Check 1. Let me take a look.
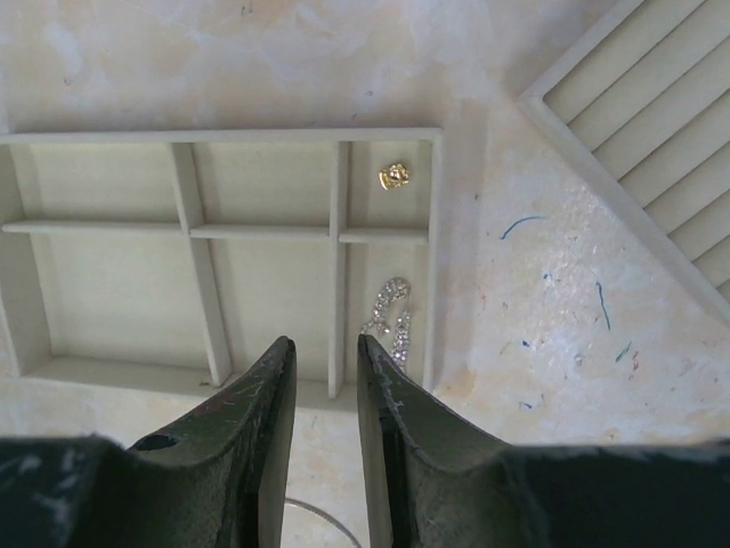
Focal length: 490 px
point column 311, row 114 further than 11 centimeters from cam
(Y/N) Y.
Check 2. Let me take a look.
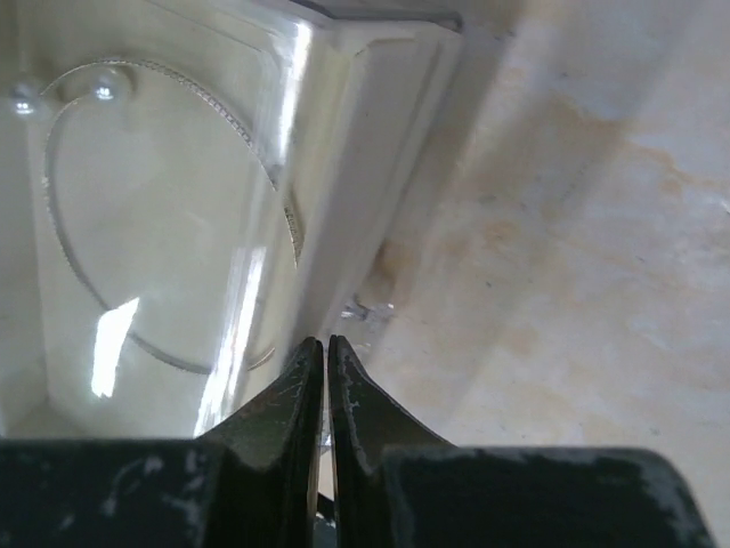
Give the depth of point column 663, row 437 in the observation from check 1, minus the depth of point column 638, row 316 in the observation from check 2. 5.7 centimeters.
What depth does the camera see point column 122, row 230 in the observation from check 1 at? About 24.1 centimeters.
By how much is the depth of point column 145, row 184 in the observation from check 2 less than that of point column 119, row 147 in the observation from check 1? 8.3 centimeters.
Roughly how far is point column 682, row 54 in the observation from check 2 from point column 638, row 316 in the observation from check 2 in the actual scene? About 9.1 centimeters.
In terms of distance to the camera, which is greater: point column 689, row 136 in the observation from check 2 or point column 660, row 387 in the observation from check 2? Point column 660, row 387 in the observation from check 2.
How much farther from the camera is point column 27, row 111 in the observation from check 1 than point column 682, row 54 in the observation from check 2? 9.3 centimeters.
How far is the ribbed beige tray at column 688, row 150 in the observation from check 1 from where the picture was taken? About 19.5 centimeters.
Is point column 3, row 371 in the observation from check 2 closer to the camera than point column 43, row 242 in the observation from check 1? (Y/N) Y.
